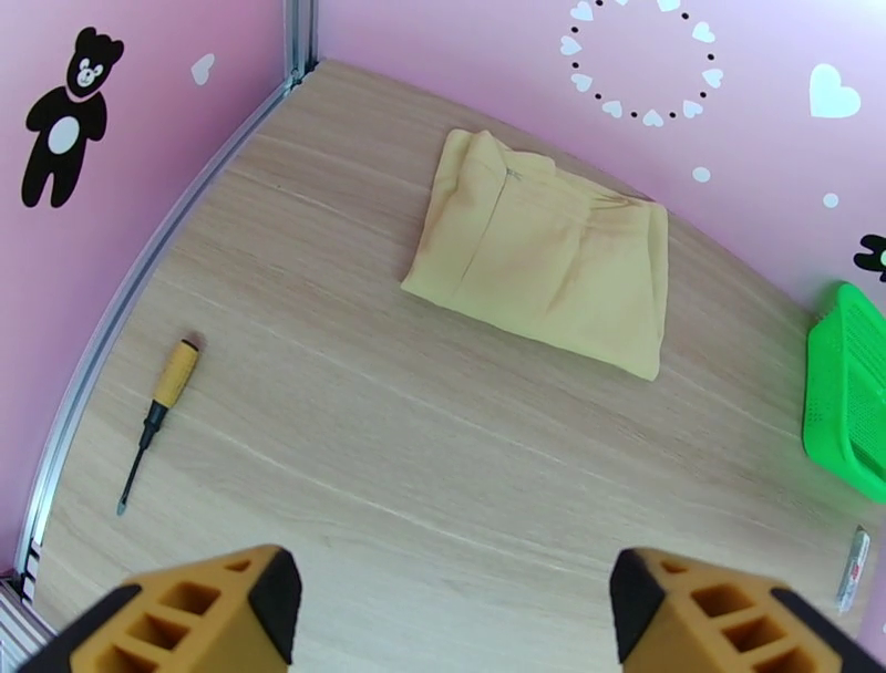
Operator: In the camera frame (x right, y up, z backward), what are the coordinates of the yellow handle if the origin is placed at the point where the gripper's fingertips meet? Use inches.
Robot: -8.4, 1.4, -9.1
